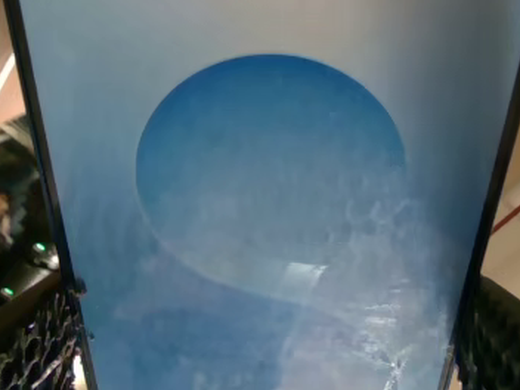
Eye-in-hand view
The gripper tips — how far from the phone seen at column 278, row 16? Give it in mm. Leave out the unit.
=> 56
